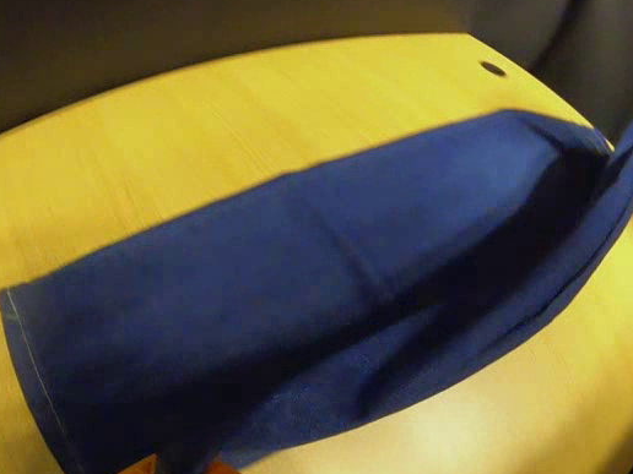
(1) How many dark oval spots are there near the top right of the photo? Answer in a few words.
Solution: Just one spot.
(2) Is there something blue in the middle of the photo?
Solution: Yes, there is something blue in the middle of the photo.
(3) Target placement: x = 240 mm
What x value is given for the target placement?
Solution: The target placement has an x value of 240 mm.
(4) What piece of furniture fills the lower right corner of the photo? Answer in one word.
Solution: Table
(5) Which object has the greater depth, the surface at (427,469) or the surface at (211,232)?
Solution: the surface at (211,232)
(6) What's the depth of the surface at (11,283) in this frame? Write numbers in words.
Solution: twenty-five centimetres
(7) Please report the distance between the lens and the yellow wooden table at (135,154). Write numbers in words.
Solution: thirty-five centimetres
